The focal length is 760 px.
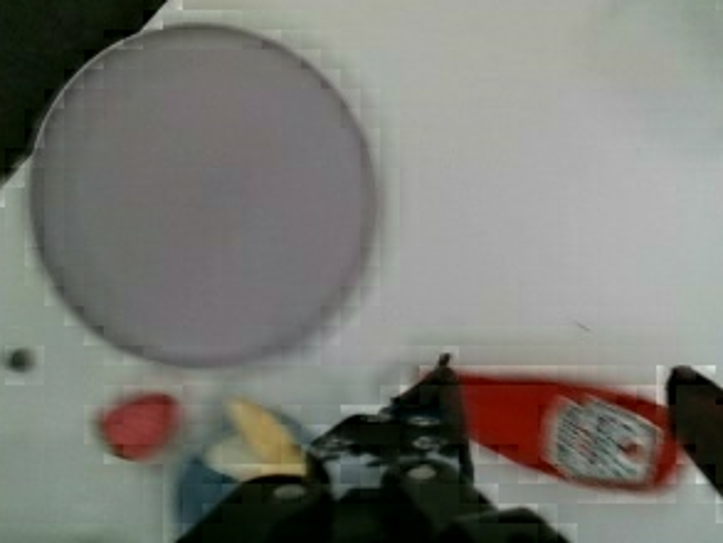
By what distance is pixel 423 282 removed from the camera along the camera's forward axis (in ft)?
1.43

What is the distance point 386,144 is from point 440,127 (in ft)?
0.11

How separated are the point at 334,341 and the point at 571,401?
141mm

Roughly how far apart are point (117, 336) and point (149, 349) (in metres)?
0.02

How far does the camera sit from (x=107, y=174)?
1.425ft

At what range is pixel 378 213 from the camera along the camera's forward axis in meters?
0.44

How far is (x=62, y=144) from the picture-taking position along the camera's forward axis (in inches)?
17.09

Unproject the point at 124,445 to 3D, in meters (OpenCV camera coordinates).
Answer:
(-0.133, 0.098, 0.446)

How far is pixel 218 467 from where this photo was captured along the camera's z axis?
1.467 feet

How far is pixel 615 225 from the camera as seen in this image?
0.44m

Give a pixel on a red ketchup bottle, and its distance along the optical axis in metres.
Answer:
(576, 435), 0.435 metres

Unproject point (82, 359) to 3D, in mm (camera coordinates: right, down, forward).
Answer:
(-155, 49, 441)

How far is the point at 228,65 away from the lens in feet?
1.42

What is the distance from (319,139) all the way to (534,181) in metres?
0.13

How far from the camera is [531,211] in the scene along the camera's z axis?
0.44 metres
